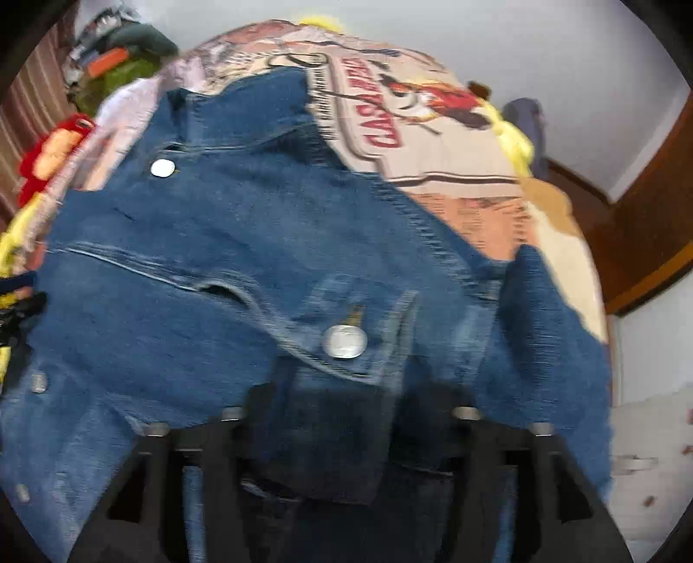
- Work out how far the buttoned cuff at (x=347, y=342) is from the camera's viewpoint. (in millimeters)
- 116 mm
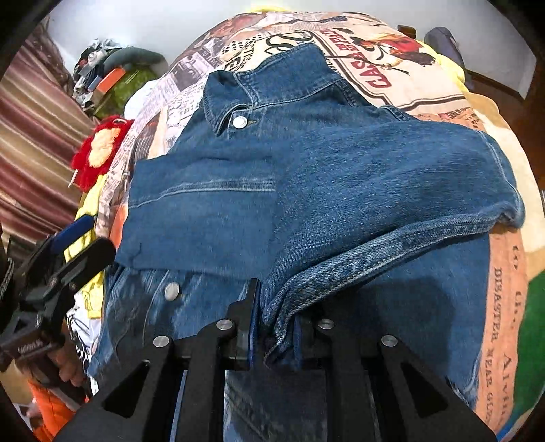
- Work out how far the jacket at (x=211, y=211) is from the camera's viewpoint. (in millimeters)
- 201 mm
